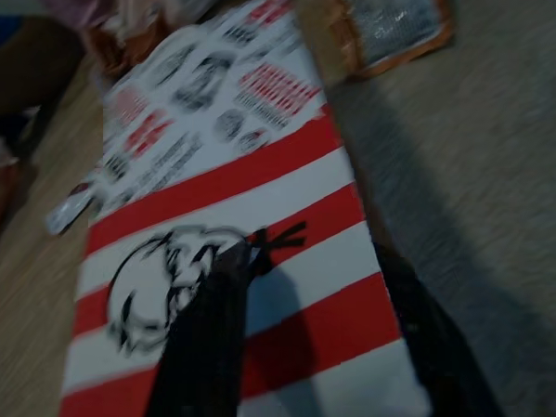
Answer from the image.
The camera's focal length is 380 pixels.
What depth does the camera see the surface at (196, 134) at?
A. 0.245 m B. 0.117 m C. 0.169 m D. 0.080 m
C.
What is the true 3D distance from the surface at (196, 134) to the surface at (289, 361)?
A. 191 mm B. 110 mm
B.
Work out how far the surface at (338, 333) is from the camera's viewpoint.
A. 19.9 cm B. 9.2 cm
B.
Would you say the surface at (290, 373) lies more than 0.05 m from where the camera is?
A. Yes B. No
A.
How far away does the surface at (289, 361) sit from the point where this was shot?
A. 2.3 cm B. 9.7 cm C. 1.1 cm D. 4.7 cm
B.
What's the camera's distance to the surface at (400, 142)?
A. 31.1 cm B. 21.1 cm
B.
